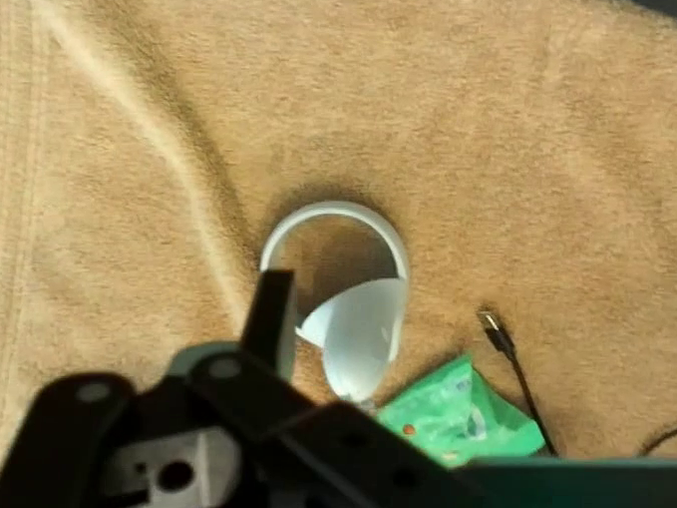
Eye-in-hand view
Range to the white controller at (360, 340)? 0.386 m
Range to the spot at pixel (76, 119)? 0.458 m
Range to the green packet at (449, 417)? 0.476 m
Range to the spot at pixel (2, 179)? 0.471 m
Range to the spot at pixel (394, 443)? 0.091 m
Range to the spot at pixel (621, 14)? 0.423 m
